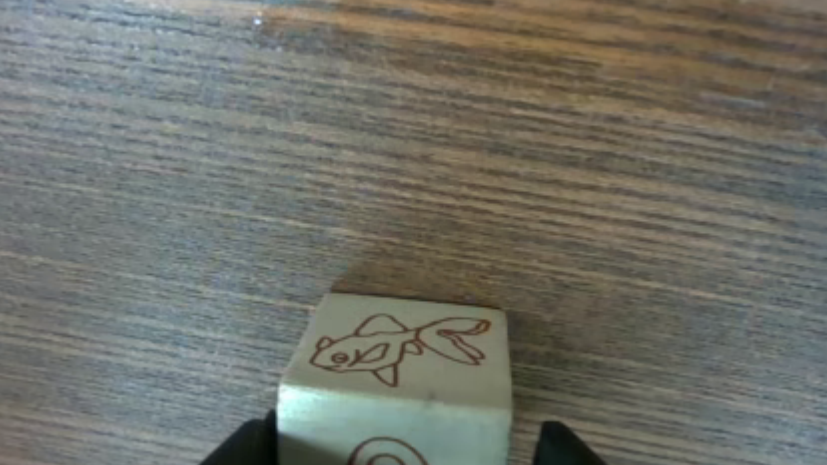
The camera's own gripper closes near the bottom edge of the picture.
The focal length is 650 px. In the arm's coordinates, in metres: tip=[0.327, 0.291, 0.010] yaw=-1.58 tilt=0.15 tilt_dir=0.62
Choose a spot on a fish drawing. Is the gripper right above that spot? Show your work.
Fish drawing: pixel (368, 352)
Where the gripper would land: (404, 451)
Gap right in the picture ~ -0.005 m
Gap up in the picture ~ 0.016 m
Picture right, in the arm's axes = (cos(yaw), sin(yaw)) = (cos(-1.58), sin(-1.58)) = (-0.009, -1.000)
Picture up, in the arm's axes = (-sin(yaw), cos(yaw)) = (1.000, -0.009)
Move = gap right * picture right + gap up * picture up = -0.005 * (-0.009, -1.000) + 0.016 * (1.000, -0.009) = (0.016, 0.005) m
New position = tip + move = (0.327, 0.291) + (0.016, 0.005) = (0.343, 0.296) m
Distance to move = sqrt(0.016**2 + 0.005**2) = 0.017 m
Lined up (within 0.02 m)? 0.017 < 0.02, so yes
